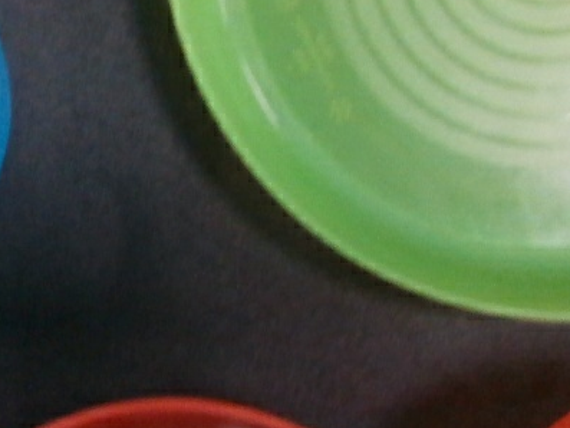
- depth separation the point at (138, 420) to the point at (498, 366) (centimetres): 3.0
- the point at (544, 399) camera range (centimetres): 22.2
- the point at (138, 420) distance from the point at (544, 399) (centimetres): 10.2
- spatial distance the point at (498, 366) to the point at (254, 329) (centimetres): 6.3
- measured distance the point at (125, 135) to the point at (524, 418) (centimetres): 12.5
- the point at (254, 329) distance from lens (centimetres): 22.3
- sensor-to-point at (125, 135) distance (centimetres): 22.4
